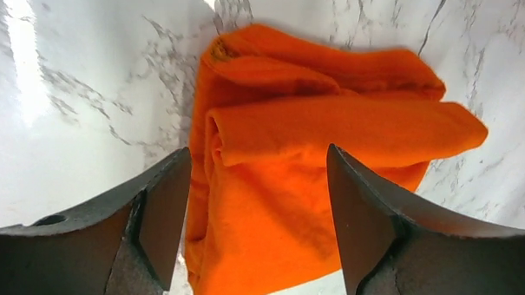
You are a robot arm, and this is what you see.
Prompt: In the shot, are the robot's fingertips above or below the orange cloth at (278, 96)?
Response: below

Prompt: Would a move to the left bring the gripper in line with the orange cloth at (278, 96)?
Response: no

